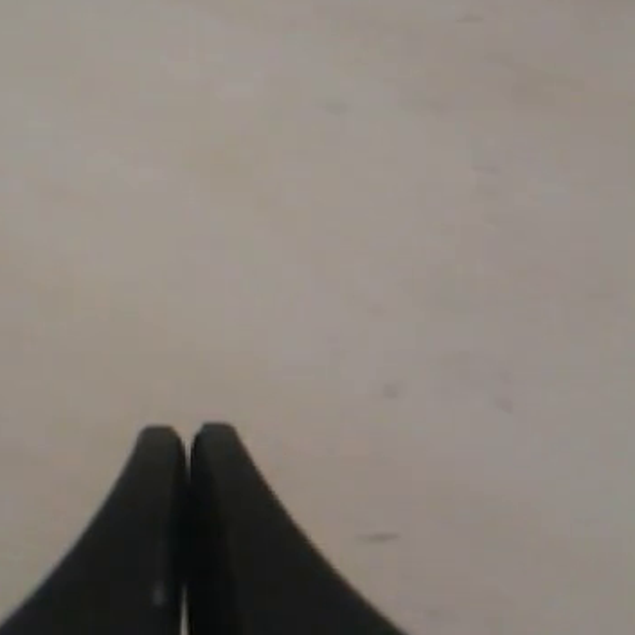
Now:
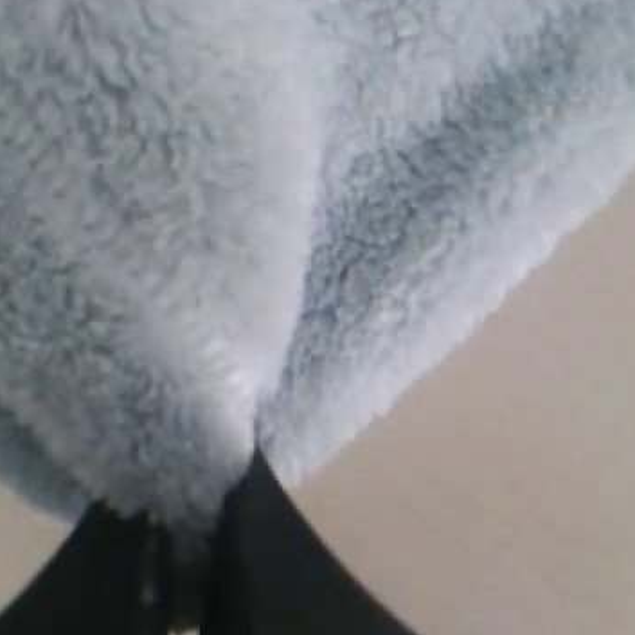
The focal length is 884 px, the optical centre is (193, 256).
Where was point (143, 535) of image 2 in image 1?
on the gripper
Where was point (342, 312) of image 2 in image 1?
out of view
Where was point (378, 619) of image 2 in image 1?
on the gripper
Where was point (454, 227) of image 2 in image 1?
out of view
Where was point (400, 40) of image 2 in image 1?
out of view
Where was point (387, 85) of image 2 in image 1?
out of view
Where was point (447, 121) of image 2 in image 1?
out of view
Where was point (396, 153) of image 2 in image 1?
out of view
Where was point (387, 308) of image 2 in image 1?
out of view
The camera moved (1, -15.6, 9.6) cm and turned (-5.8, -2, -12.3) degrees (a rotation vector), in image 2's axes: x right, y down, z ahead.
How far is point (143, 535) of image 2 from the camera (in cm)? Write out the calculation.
In image 1: it moves with the camera, so can't triangulate
Depth ≈ 8.7 cm
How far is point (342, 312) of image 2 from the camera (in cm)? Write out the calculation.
In image 1: out of view, so can't triangulate
Depth ≈ 12.1 cm
